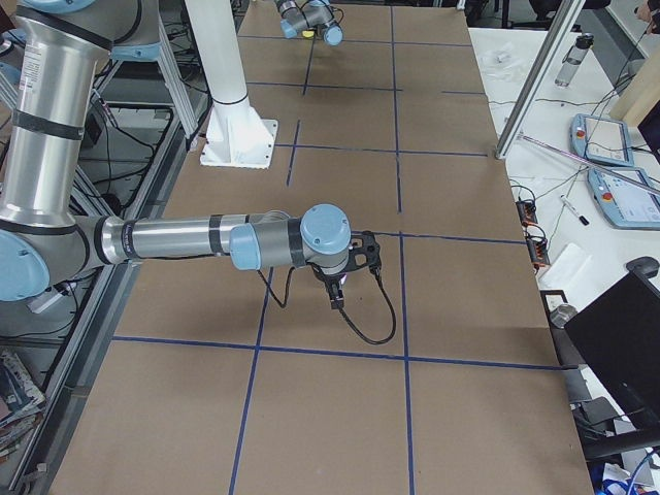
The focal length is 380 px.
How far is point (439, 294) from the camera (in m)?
1.117
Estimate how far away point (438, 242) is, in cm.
122.4
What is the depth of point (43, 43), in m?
0.521
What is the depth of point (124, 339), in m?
1.034
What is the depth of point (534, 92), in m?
1.194
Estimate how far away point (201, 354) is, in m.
1.012
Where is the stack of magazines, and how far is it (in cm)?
(21, 400), 151.9 cm
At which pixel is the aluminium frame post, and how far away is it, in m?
(566, 18), 1.016 m
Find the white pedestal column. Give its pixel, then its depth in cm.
(235, 135), 137.1 cm
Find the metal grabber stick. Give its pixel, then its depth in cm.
(550, 147), 163.0 cm
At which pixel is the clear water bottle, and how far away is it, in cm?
(575, 55), 181.1 cm
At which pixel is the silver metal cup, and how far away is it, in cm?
(562, 314), 110.0 cm
